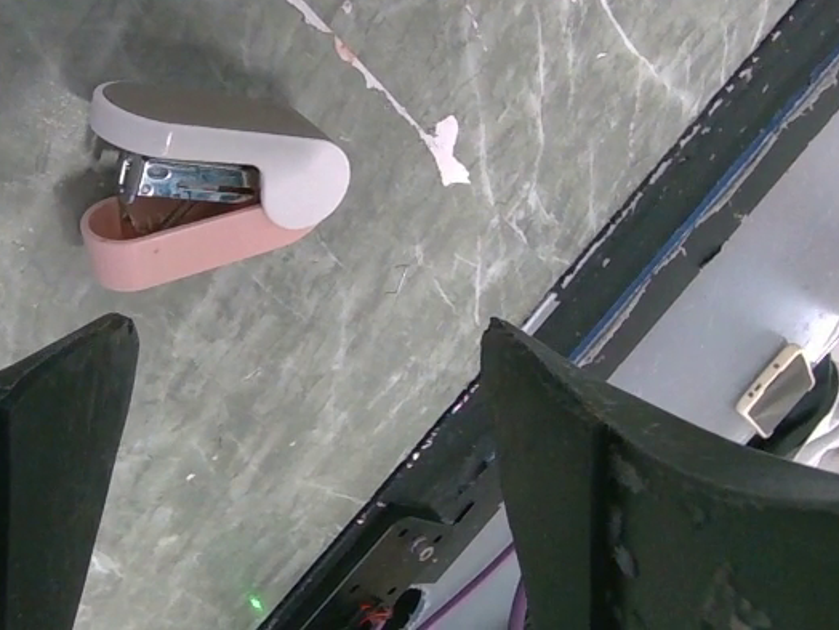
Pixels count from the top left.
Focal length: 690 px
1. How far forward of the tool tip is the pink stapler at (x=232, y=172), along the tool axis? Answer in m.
About 0.042 m
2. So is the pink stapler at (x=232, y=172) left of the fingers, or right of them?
Left
